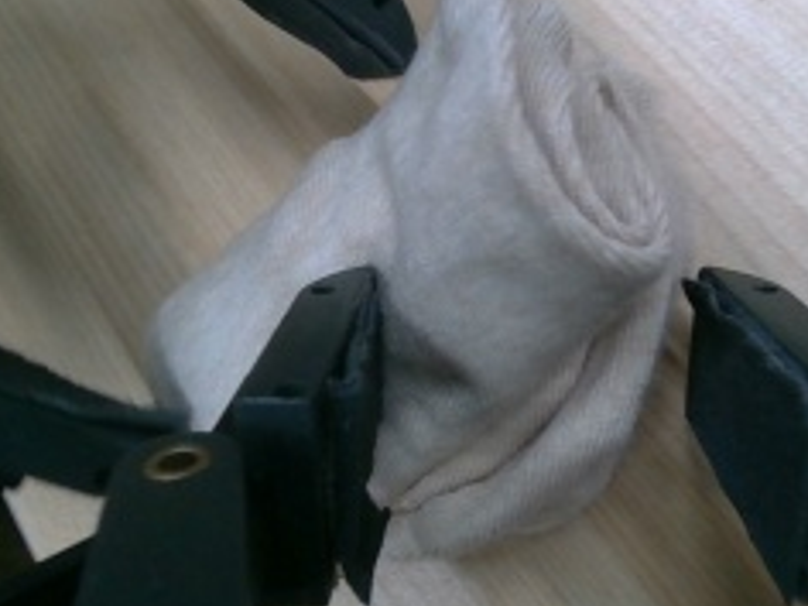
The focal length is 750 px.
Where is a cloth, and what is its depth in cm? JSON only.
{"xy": [494, 196], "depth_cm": 7.6}
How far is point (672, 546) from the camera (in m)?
0.104
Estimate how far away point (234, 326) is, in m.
0.095
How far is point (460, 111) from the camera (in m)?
0.077
